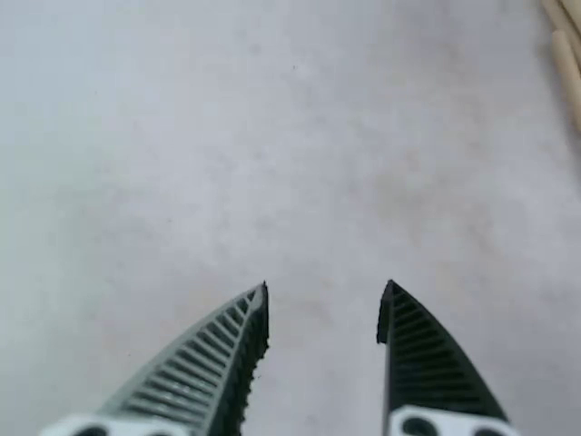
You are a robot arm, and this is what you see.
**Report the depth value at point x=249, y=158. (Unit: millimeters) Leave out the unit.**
177

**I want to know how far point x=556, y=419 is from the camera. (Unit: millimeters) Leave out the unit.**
139

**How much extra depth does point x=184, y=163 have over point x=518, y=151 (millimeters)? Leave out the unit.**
31

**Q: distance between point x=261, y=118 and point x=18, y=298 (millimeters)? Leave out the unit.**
143

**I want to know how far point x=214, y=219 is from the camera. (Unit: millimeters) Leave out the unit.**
177

